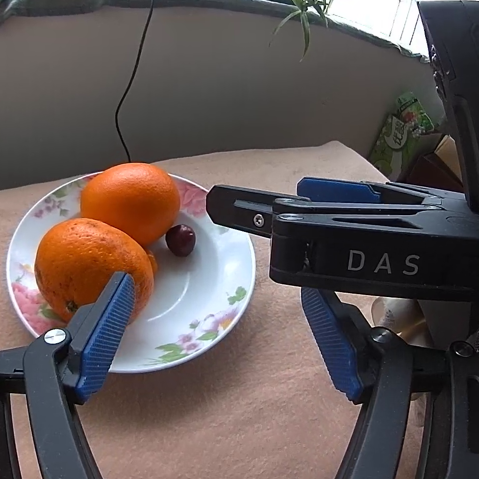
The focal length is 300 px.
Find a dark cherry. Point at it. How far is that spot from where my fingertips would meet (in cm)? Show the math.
Where the fingertips would meet: pixel (218, 275), depth ≈ 13.1 cm
Dark cherry: pixel (181, 240), depth ≈ 22.6 cm
Ahead = object depth - fingertip depth = 22.6 - 13.1 = 9.5 cm
Right of the fingertips ≈ -2.8 cm
Down from the fingertips ≈ -0.2 cm
Distance = sqrt(ahead^2 + right^2 + down^2) = sqrt(9.5^2 + (-2.8)^2 + (-0.2)^2) = 9.9 cm
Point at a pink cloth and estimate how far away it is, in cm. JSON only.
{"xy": [224, 435], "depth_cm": 13.4}
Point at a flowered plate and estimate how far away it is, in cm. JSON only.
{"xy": [224, 288], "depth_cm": 19.8}
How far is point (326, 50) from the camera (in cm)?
50.1
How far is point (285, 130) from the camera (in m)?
0.58
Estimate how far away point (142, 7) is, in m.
0.33
